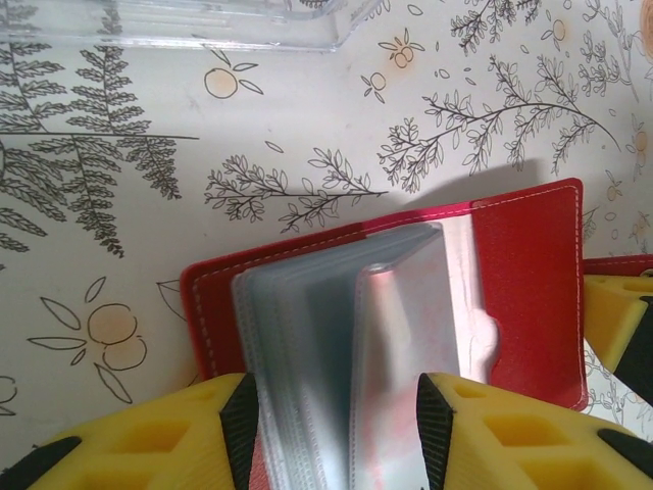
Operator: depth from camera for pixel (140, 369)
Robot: 9.9 cm
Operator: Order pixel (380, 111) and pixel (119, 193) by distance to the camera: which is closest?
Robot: pixel (119, 193)
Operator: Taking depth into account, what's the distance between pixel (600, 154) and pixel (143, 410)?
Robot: 22.9 cm
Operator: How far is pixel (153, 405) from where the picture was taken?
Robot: 7.5 cm
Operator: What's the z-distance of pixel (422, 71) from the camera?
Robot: 13.9 cm
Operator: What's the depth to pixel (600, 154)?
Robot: 20.1 cm
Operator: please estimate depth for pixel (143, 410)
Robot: 7.3 cm
